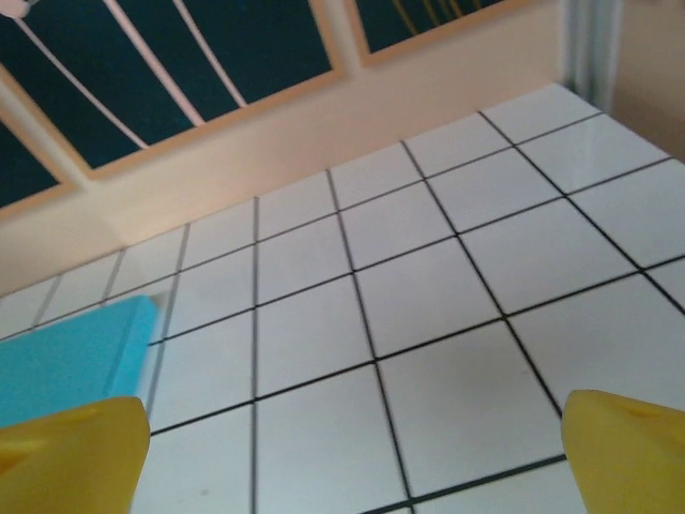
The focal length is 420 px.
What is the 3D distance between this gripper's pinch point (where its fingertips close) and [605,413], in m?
0.050

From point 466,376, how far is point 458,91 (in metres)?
0.356

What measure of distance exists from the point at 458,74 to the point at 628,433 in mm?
489

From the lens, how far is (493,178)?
42.0 cm

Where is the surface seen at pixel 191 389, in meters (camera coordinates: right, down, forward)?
(-0.129, 0.109, 0.358)

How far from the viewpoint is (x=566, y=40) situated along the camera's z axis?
47.4cm

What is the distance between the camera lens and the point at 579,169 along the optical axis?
38.8 centimetres

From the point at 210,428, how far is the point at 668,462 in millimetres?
316

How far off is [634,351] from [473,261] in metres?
0.130

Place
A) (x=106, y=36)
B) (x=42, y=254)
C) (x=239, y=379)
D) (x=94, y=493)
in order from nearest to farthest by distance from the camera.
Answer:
(x=94, y=493)
(x=239, y=379)
(x=106, y=36)
(x=42, y=254)

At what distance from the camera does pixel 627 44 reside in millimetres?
428

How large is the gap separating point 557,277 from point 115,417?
311 mm

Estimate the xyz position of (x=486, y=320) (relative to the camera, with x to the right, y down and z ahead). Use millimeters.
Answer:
(106, 43, 309)

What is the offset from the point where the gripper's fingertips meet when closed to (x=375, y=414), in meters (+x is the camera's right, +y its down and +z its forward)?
(0.020, 0.070, 0.194)

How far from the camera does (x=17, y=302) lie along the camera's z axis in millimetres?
569

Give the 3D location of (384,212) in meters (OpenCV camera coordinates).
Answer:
(0.044, -0.051, 0.439)

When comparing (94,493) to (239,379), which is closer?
(94,493)

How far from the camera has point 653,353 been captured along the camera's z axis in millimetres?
254

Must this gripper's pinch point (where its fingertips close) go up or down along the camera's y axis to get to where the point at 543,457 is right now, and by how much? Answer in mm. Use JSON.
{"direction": "down", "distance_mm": 76}

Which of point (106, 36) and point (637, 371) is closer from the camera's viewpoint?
point (637, 371)

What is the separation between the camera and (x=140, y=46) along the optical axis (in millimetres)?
423

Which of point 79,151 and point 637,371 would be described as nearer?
point 637,371

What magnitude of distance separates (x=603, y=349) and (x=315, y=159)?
14.90 inches

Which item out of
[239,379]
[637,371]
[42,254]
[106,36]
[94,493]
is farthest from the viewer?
[42,254]

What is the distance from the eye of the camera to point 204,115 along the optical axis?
47.7 centimetres

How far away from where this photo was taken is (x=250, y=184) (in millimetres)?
539

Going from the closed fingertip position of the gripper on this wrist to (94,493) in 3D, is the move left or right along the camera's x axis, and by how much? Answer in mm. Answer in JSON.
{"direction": "left", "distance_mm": 47}
